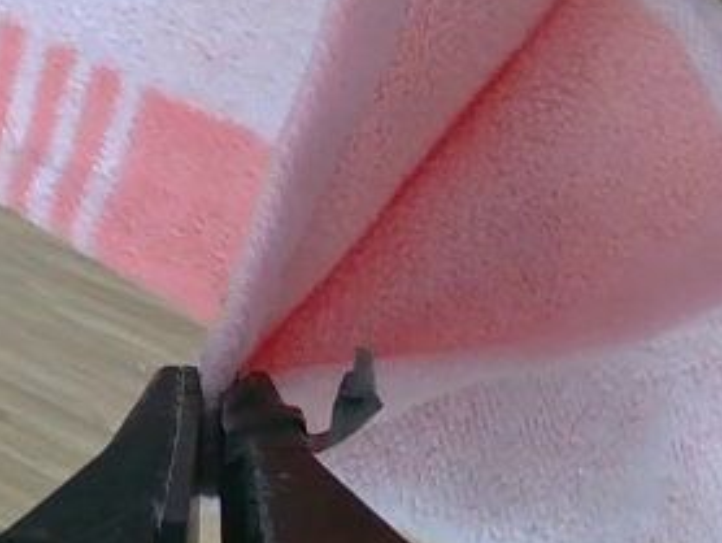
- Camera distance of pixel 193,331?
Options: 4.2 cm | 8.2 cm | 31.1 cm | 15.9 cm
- 31.1 cm
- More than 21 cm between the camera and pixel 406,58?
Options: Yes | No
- No
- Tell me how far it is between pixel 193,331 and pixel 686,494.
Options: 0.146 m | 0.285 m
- 0.146 m
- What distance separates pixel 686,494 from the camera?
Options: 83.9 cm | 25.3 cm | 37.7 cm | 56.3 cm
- 25.3 cm
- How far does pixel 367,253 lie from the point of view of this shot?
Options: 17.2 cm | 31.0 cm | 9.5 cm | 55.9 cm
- 17.2 cm
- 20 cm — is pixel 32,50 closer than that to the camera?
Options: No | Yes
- No
